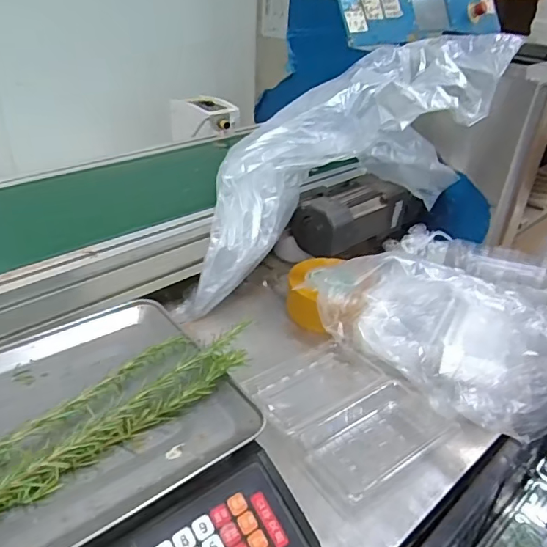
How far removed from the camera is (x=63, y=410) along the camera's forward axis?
0.439 m

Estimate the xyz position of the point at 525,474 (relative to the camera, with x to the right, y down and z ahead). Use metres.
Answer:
(0.353, 0.281, 0.707)

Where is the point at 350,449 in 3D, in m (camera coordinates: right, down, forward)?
(0.086, 0.195, 0.560)

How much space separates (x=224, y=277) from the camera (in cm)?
73.1

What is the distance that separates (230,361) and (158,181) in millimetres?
481

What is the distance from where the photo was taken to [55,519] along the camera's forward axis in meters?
0.378

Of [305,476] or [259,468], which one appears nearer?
[259,468]

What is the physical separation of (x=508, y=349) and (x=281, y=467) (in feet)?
1.007

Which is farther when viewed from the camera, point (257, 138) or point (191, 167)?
point (191, 167)

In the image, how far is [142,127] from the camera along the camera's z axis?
6.564ft

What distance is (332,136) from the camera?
29.63 inches

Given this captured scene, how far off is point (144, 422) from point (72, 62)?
174.7 centimetres

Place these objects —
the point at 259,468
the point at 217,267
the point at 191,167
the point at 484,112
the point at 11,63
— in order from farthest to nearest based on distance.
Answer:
the point at 11,63 > the point at 191,167 > the point at 484,112 > the point at 217,267 > the point at 259,468

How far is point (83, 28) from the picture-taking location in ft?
5.923

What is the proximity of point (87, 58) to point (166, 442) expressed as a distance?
1.788m

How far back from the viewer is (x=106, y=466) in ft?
1.370

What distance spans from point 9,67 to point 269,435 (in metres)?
1.691

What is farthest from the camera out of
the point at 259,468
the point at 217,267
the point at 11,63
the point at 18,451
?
the point at 11,63

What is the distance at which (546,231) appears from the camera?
1.190 meters

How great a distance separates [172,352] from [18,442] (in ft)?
0.551

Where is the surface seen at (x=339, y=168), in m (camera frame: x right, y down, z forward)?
(0.122, -0.194, 0.927)

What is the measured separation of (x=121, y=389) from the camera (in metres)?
0.484

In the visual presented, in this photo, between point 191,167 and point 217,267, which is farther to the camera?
point 191,167
